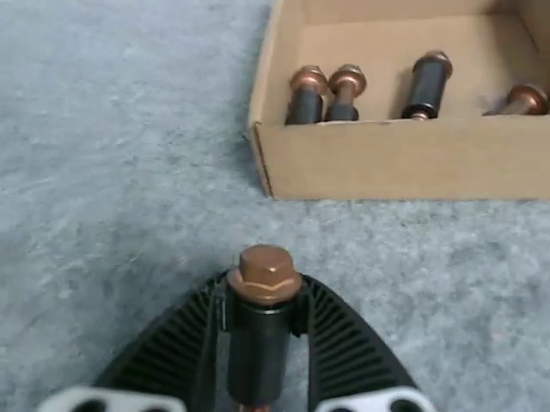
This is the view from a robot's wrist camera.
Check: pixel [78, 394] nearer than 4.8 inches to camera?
Yes.
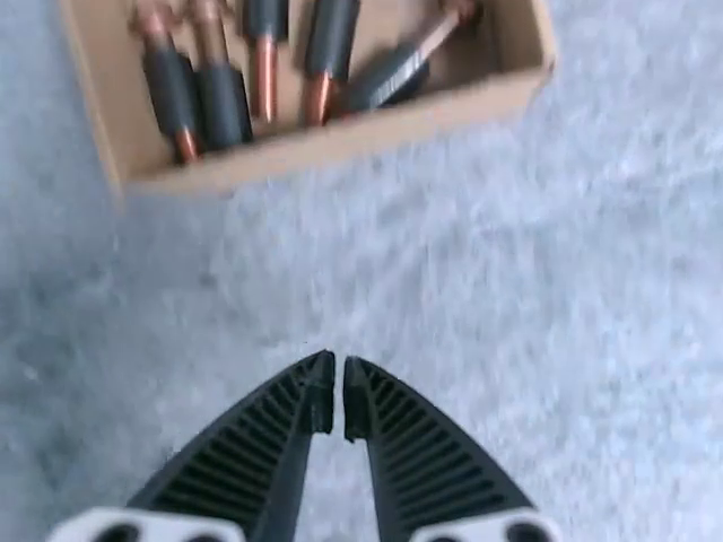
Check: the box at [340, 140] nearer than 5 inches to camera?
No.
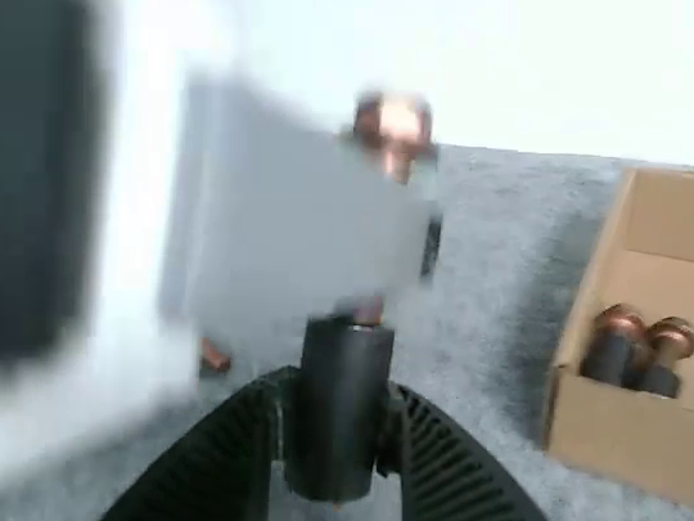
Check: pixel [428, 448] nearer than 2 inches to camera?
No.
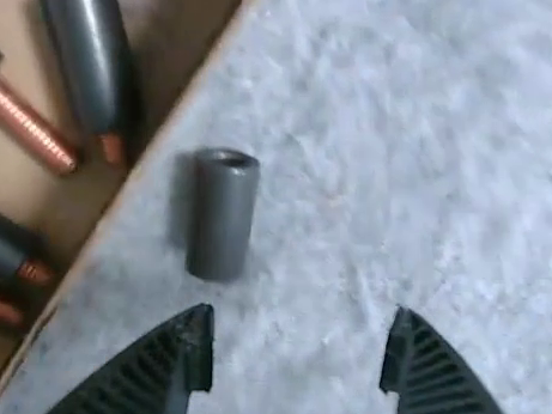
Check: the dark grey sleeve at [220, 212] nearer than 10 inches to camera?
Yes.
